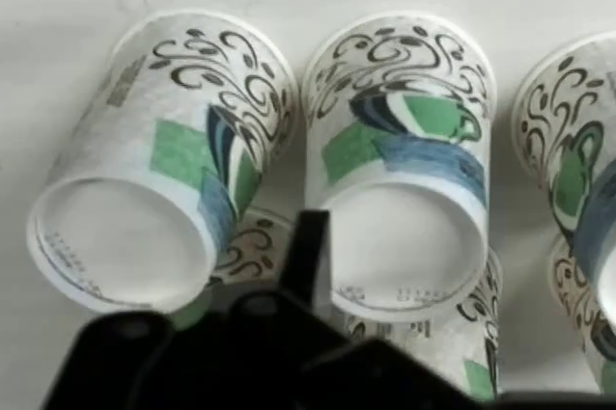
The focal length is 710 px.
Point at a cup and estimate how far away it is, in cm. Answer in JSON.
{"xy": [401, 93], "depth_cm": 25.2}
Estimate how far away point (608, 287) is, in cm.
23.6
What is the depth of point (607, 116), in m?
0.264
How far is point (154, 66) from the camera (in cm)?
26.6
